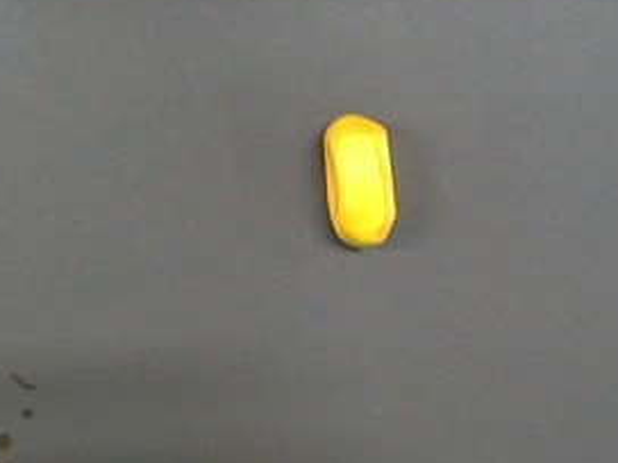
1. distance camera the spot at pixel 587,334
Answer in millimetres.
Roughly 591 millimetres
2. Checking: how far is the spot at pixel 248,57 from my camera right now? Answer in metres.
Roughly 0.571 metres
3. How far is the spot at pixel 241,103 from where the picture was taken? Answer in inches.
Roughly 22.7 inches
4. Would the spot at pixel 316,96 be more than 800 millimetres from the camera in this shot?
No
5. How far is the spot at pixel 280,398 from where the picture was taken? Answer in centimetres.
Roughly 60.1 centimetres
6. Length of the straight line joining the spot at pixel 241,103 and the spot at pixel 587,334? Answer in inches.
Roughly 11.0 inches
